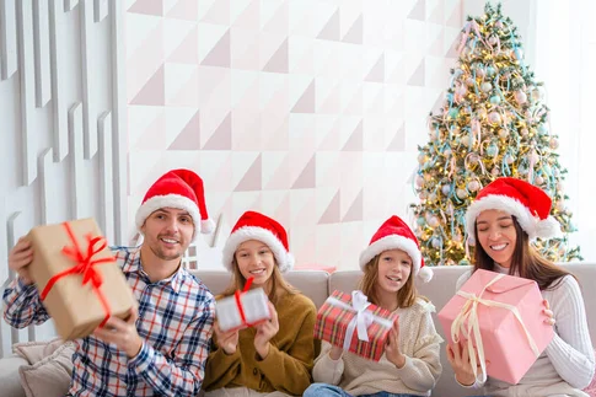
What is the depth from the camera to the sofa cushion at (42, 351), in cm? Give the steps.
Edges: (12, 351), (66, 345)
True span across the line of sight ≈ 18.8 cm
Span in pixels = sqrt((66 - 12)^2 + (351 - 345)^2) = 54 px
Focal length ≈ 760 px
Depth = focal length * true span / span in pixels = 760 * 18.8 / 54 = 264.6 cm
